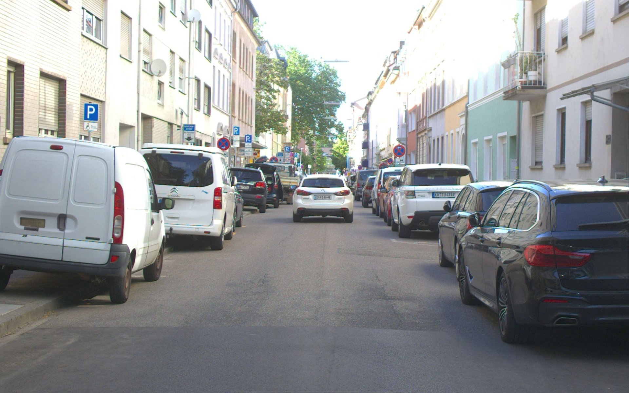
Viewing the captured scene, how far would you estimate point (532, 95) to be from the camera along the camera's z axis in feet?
101

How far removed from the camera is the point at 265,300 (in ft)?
43.1

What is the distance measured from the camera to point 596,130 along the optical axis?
1016 inches

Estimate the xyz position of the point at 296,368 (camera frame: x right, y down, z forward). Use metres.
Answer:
(-0.12, 1.37, 8.83)

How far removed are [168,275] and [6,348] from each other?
237 inches

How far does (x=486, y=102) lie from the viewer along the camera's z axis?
44350 mm

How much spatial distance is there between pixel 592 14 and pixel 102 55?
1241 centimetres

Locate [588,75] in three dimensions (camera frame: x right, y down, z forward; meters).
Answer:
(6.45, -2.73, 26.21)

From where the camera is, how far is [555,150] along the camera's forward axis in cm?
2998

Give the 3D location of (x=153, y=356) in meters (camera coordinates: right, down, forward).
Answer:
(-1.32, 1.35, 9.32)

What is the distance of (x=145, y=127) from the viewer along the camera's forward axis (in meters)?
35.9

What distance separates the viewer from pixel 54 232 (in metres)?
12.2

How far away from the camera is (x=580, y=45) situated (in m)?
27.2

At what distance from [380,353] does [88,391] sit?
2.66 meters

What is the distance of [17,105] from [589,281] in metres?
14.7

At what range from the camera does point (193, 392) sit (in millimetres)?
7828

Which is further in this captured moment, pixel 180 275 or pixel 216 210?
pixel 216 210

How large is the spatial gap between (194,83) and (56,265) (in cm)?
3654

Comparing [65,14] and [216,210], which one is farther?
[65,14]

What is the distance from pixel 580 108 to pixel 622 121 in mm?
4220

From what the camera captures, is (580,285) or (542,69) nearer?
(580,285)

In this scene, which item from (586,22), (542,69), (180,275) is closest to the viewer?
(180,275)

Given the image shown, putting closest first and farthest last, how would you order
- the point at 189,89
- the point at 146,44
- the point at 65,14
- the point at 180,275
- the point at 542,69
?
1. the point at 180,275
2. the point at 65,14
3. the point at 542,69
4. the point at 146,44
5. the point at 189,89
